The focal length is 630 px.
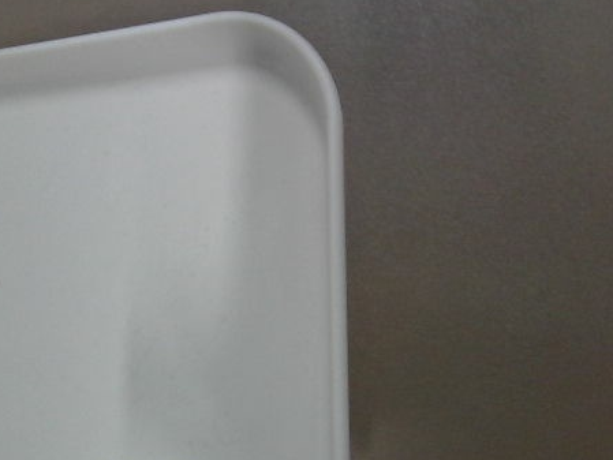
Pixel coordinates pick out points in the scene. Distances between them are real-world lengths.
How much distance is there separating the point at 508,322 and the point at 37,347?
16.1 cm

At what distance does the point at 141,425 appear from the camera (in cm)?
20.6

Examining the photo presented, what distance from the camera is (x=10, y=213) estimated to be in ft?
0.724

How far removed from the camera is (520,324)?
217 millimetres

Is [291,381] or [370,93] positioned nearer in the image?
[291,381]

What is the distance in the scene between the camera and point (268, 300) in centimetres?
20.2

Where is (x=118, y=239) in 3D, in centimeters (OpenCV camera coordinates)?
(-6.4, 0.3, 21.2)

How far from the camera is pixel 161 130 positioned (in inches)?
8.46

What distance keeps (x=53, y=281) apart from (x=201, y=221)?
0.184 feet

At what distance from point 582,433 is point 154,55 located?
0.191 meters

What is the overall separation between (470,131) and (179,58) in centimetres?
10.5

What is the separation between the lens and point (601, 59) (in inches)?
8.74

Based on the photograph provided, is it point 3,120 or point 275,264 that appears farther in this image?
point 3,120

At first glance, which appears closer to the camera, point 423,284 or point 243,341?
point 243,341

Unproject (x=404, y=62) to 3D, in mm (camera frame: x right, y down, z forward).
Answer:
(36, -61, 231)

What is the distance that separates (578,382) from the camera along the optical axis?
21.3 centimetres

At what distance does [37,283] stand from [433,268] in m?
0.138

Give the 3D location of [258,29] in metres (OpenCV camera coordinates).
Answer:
(-0.015, -0.065, 0.203)

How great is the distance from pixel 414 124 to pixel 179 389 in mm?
123

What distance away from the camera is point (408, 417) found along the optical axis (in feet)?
0.717

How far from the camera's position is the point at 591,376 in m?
0.212
